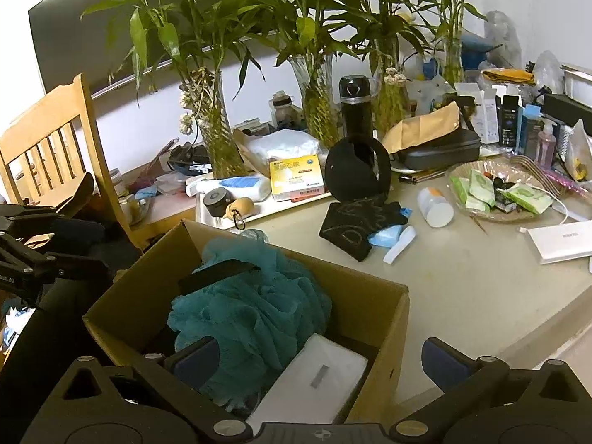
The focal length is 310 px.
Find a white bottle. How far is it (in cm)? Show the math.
Location: (436, 209)
Edge pixels: (420, 190), (447, 224)
Apparent span = √((447 - 420)² + (224 - 190)²) = 43 px
True span ≈ 7.9 cm
Distance = focal length · true span / apparent span = 310 · 7.9 / 43 = 57.0 cm
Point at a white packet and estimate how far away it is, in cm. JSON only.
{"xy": [314, 385], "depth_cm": 20.1}
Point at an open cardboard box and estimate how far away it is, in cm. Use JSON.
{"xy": [368, 304], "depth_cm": 24.4}
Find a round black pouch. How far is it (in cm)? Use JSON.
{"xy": [357, 172], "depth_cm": 55.3}
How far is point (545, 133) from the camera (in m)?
0.592
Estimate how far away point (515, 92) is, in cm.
63.1
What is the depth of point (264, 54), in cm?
100.5
